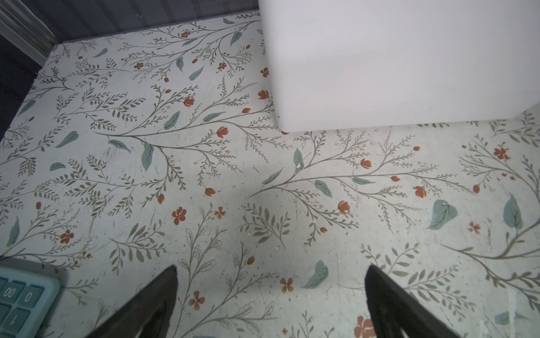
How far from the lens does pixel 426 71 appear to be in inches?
5.88

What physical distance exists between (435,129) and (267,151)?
193 millimetres

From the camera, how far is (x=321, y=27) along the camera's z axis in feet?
0.40

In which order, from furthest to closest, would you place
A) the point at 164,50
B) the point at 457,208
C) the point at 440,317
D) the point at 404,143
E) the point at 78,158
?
the point at 164,50
the point at 78,158
the point at 404,143
the point at 457,208
the point at 440,317

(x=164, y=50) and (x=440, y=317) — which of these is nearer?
(x=440, y=317)

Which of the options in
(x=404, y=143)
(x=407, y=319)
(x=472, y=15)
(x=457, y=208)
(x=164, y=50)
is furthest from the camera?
(x=164, y=50)

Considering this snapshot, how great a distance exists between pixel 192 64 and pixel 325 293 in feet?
1.09

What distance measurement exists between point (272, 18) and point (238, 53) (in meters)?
0.20

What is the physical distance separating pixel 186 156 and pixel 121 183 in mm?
82

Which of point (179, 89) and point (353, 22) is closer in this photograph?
point (353, 22)

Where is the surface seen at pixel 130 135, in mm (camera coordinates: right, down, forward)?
(-188, -42, 254)

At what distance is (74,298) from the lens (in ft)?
0.60

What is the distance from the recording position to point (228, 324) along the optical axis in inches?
6.44

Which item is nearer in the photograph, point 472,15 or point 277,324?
point 472,15

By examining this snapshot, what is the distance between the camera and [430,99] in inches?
7.01

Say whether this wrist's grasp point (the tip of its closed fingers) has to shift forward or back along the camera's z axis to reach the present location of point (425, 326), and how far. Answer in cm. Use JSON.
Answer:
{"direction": "back", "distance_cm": 3.4}

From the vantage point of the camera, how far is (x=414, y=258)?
0.552 feet

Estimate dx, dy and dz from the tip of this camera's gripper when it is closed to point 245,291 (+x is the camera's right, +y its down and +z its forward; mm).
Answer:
(-22, 53, 78)

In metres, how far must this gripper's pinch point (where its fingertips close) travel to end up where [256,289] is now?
0.09

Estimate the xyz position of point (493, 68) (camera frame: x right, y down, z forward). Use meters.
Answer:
(0.174, -0.074, 0.148)

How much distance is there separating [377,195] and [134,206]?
26.3cm

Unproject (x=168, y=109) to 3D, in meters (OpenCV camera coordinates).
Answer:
(-0.144, -0.078, 0.266)

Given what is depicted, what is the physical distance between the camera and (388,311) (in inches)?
3.01

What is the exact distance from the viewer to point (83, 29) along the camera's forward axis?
38.3 centimetres

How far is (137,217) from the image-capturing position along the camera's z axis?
20.9 centimetres

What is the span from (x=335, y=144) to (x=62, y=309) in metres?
0.32

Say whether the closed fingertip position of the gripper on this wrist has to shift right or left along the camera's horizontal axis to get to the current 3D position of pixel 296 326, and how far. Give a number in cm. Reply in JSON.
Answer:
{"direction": "right", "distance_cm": 2.2}
